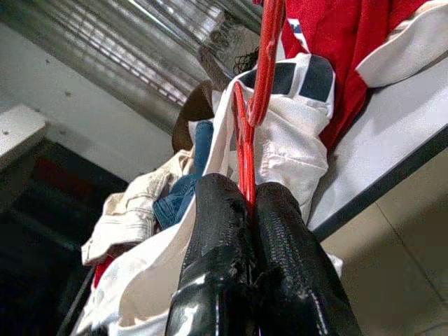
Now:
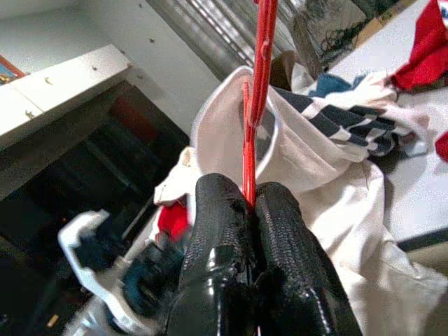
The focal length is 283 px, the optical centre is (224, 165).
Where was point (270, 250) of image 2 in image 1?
on the gripper
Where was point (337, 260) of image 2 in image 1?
hidden
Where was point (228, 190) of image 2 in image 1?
on the gripper
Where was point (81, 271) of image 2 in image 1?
out of view
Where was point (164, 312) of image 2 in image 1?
out of view
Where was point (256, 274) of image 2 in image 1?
on the gripper
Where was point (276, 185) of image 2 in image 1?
on the gripper
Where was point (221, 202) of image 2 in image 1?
on the gripper
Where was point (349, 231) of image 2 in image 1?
hidden
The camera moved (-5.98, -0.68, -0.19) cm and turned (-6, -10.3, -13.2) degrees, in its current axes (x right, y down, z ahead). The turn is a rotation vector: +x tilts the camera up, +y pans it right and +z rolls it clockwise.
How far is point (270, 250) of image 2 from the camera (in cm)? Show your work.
Match in image 1: it moves with the camera, so can't triangulate
Depth: about 6.3 cm
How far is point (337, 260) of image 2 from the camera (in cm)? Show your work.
Match in image 1: hidden, so can't triangulate
Depth: about 26.7 cm
